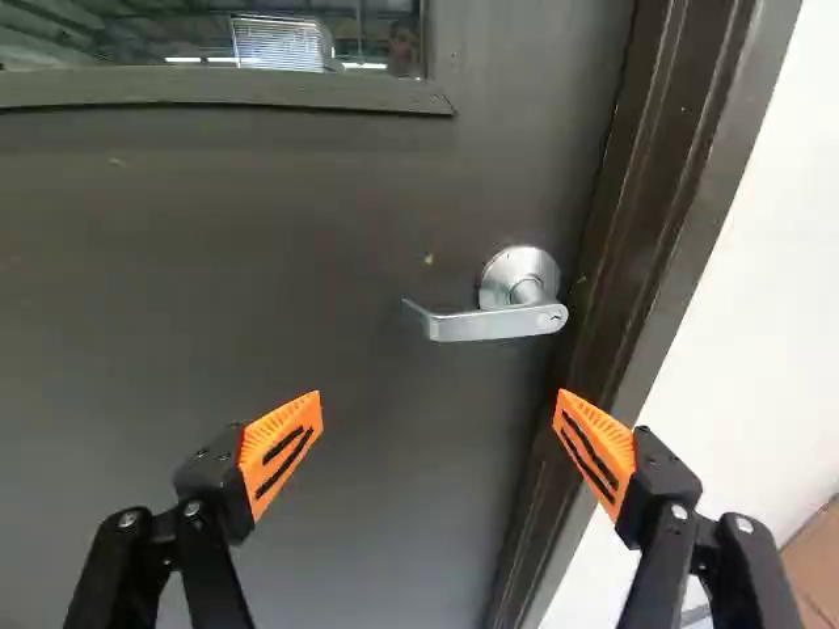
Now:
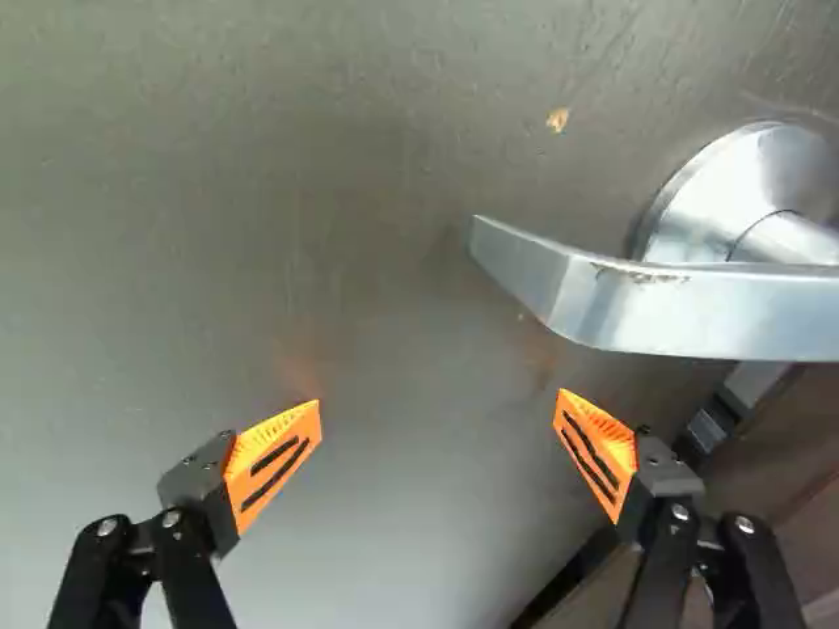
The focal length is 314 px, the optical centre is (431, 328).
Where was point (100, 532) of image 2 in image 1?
on the gripper
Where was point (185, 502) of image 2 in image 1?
on the gripper
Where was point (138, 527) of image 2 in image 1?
on the gripper
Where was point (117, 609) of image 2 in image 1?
on the gripper
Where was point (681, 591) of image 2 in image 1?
on the gripper
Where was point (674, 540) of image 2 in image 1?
on the gripper
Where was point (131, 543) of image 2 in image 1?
on the gripper
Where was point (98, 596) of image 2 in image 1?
on the gripper
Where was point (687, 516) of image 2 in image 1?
on the gripper
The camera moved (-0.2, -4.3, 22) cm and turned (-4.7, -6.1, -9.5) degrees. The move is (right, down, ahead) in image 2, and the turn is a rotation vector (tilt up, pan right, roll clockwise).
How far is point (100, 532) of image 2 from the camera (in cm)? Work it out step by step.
Match in image 1: it moves with the camera, so can't triangulate
Estimated depth ~ 9.4 cm
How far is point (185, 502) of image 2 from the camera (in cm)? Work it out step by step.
Match in image 1: it moves with the camera, so can't triangulate
Estimated depth ~ 10.1 cm
